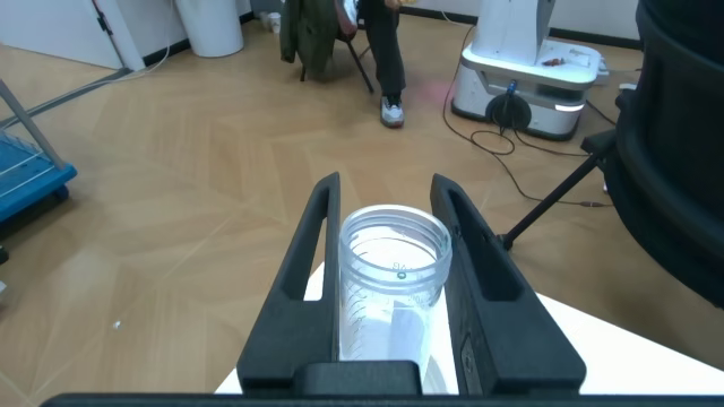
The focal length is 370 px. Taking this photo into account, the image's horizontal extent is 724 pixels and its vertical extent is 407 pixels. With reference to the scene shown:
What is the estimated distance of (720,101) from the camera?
1.724 feet

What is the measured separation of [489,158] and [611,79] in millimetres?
1152

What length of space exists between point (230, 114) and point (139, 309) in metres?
1.104

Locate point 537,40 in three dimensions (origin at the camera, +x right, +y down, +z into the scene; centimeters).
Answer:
(75.2, -66.7, 149.0)

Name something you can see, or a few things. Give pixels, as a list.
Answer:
- clear tube [389,282]

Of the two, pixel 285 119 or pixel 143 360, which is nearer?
pixel 143 360

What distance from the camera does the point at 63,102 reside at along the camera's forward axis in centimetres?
204.1

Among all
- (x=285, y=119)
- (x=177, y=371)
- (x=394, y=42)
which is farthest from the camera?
(x=285, y=119)

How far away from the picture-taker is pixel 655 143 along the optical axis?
70.1 centimetres

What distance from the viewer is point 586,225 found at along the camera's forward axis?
50.76 inches

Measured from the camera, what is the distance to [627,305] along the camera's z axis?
1059 millimetres

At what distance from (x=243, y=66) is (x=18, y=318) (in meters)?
1.739

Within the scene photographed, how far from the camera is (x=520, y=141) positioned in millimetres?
1656

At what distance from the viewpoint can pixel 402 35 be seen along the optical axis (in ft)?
8.523

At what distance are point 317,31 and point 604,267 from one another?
1613 mm

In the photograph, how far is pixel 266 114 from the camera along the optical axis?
1.869m

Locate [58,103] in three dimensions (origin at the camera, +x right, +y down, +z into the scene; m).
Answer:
(-1.671, -0.555, 2.031)

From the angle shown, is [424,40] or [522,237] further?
[424,40]
